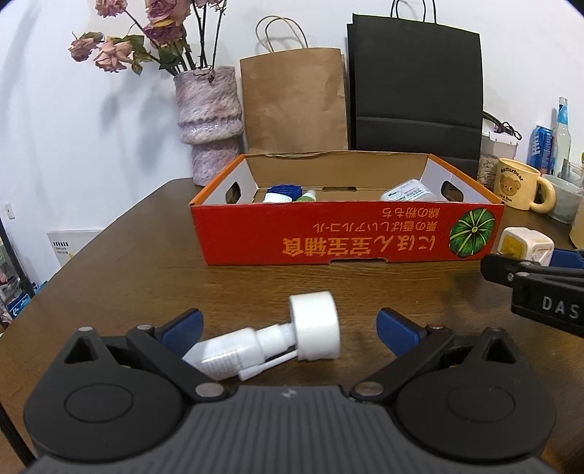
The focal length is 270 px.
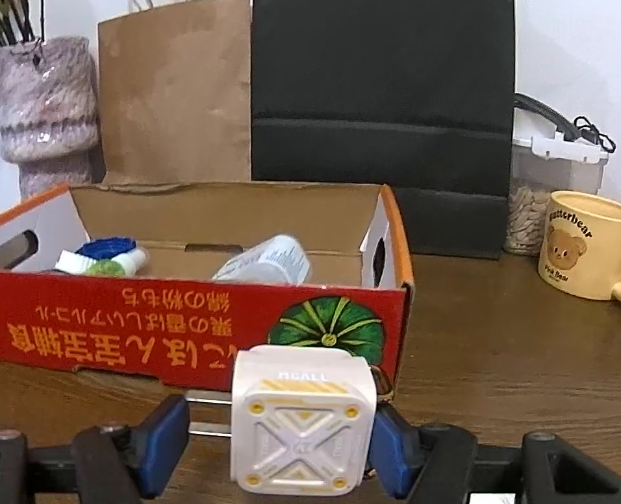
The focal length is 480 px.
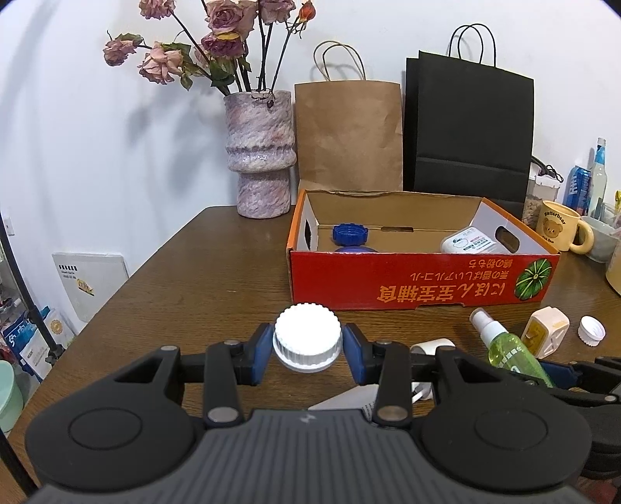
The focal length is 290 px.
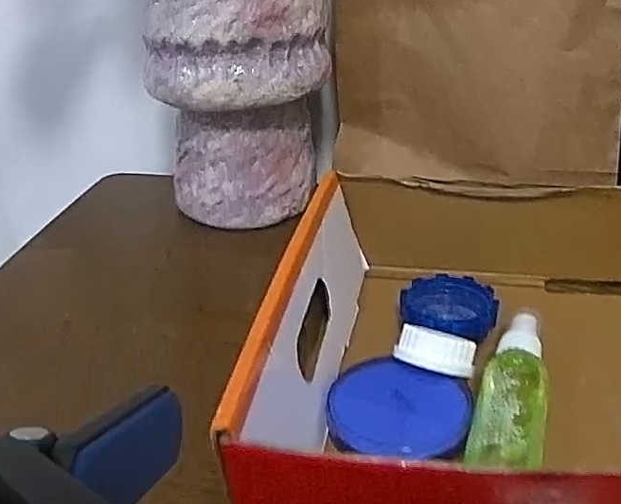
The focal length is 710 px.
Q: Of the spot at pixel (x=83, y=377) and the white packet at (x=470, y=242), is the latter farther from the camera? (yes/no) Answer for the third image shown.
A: yes
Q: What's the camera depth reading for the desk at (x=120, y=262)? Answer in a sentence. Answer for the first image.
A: It's roughly 306 mm from the lens.
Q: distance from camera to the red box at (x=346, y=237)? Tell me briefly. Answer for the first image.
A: Depth: 256 mm.
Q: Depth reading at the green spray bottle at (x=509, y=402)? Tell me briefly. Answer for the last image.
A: 295 mm or so.
